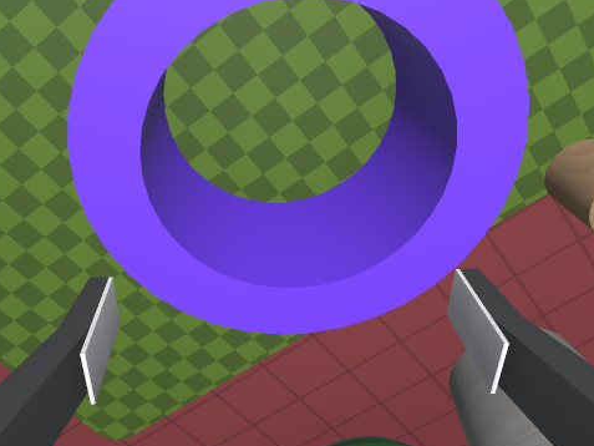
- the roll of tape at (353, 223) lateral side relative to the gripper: right
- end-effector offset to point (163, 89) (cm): 3.5 to the left / 3.9 up / 5.4 forward
